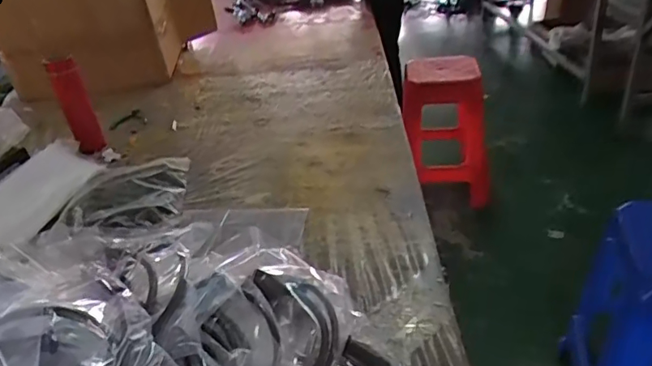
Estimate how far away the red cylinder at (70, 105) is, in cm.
123.3
